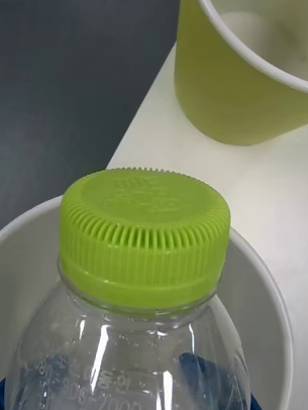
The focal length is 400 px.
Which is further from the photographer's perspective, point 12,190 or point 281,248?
point 12,190

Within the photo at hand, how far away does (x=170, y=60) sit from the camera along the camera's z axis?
482mm

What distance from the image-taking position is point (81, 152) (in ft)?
3.557

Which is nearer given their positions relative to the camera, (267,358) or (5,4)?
(267,358)

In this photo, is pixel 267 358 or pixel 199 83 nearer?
pixel 267 358

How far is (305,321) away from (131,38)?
86.0 cm

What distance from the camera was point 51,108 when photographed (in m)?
1.077

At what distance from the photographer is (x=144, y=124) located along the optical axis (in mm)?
472

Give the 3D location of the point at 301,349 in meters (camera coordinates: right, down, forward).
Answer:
(0.173, 0.170, 0.462)

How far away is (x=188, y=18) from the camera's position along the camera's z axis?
0.296m

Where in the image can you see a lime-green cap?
(144, 236)

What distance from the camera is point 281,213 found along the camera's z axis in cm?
47.6

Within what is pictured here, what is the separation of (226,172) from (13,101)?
2.614ft

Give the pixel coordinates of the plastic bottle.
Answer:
(128, 403)

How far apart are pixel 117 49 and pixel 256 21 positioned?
65.3cm

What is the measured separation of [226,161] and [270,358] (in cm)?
27.2

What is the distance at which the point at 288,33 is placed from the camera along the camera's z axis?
47.8 centimetres

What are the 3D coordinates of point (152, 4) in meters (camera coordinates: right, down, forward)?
(-0.007, -0.508, 1.061)

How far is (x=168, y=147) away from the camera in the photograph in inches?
18.57
